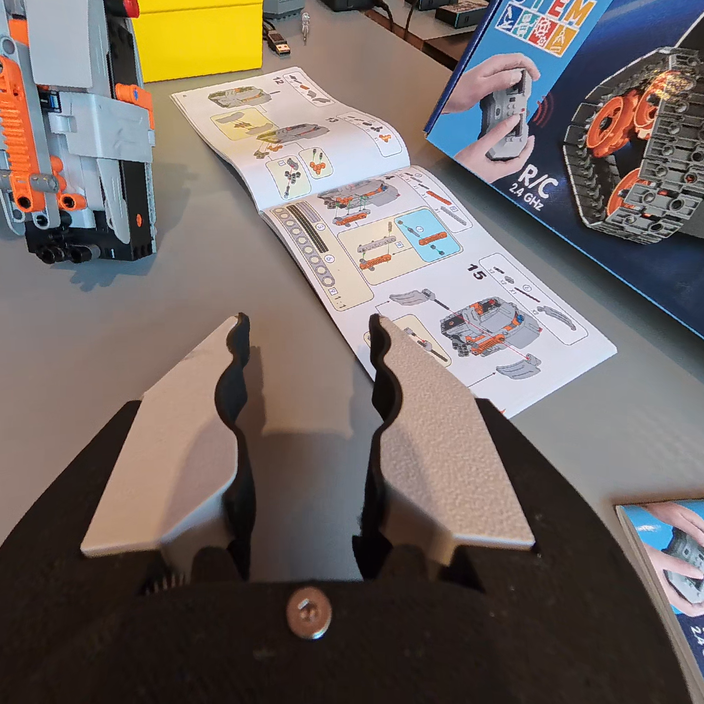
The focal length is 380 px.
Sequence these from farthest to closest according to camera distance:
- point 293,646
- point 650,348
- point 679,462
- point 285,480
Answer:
point 650,348
point 679,462
point 285,480
point 293,646

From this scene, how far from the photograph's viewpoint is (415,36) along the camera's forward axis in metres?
0.436

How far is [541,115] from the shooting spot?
224mm

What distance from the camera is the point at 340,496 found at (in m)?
0.158

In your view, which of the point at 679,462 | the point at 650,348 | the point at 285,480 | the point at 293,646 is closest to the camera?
the point at 293,646

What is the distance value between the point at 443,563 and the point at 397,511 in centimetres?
1.1

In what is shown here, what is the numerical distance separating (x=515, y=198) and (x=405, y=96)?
7.36 inches

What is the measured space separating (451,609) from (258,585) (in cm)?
2.6

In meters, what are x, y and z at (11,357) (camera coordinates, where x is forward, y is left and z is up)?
(0.169, 0.169, -0.003)

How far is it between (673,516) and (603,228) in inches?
5.50

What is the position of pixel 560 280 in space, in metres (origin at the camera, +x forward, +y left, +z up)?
(0.243, -0.122, 0.043)

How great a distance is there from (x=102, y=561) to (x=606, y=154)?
0.860 feet

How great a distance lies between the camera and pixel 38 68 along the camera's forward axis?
13.6 cm

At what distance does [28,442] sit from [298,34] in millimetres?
475

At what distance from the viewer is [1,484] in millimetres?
140

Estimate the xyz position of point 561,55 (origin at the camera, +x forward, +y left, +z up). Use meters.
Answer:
(0.213, -0.108, 0.156)

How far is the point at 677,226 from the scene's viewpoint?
19.5 centimetres

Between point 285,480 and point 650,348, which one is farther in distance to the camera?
point 650,348

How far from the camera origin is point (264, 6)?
41.1 centimetres

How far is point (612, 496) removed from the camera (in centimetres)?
17.4

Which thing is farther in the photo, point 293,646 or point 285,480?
point 285,480

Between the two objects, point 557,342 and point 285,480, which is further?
point 557,342

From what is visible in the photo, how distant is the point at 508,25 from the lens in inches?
8.93
